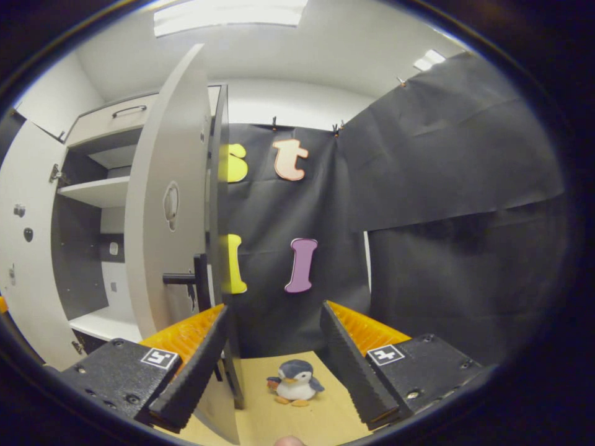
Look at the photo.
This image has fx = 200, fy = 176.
So how far away from us is the spot at [232, 255] in this picture? Measure in m.
=> 0.809 m
Estimate the distance from the camera to the spot at [318, 232]. Measure in m.
=> 0.950 m
is the spot at [377, 168] further away than 0.63 m from cam
=> yes
